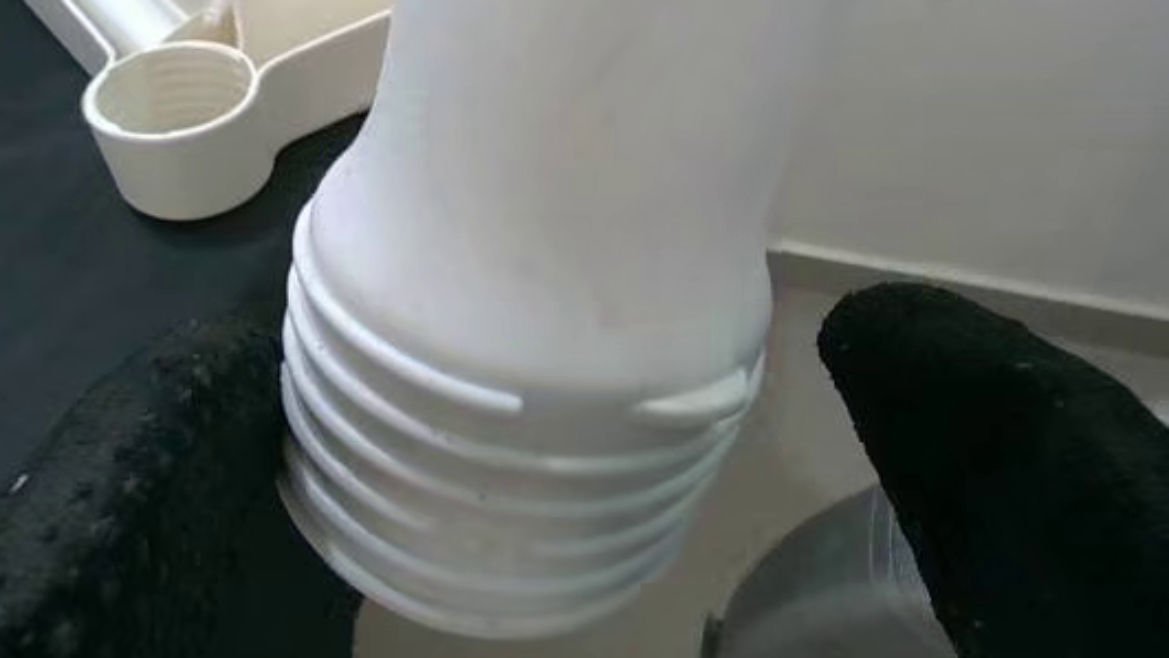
Input: the empty round leg socket broader than 1 in
Output: yep
Input: What distance is the empty round leg socket from the camera at, in inches? Round it.
Output: 12 in
